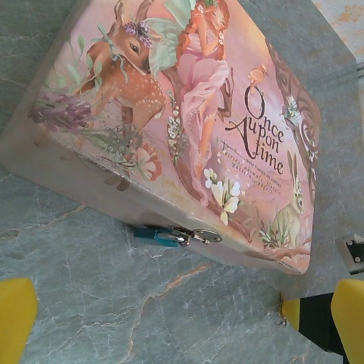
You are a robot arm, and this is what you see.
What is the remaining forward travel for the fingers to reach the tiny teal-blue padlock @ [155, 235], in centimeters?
Looks like 10.8 cm.

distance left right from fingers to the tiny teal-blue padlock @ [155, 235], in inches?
It's 0.8 in to the left.

